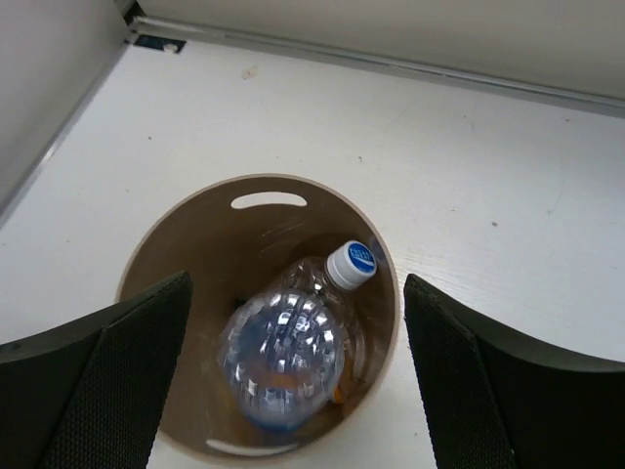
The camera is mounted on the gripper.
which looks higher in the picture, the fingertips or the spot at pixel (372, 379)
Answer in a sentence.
The fingertips are higher in the picture.

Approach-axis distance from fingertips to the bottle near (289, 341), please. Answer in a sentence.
Projected onto the approach axis, the distance from the fingertips to the bottle near (289, 341) comes to 0.7cm.

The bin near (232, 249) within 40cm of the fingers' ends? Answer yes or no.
Yes

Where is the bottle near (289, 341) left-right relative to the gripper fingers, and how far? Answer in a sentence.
Lining my fingers up with the bottle near (289, 341) takes a sideways move of 0.6cm left.

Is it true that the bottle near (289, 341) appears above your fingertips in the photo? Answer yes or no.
No.

